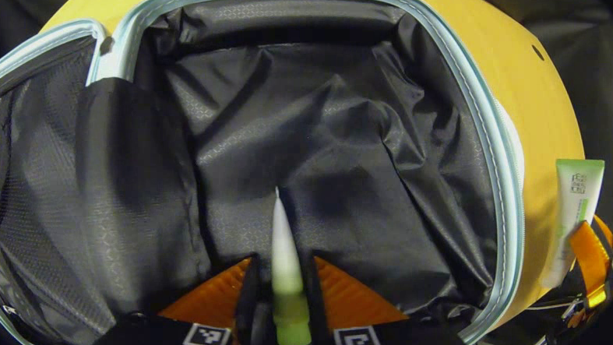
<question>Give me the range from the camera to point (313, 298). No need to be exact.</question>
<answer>4 in</answer>
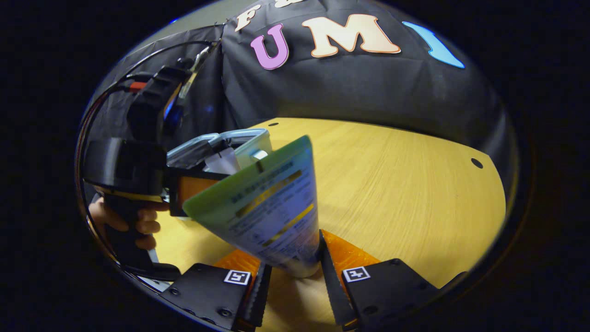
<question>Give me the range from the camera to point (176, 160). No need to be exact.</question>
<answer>13 in</answer>
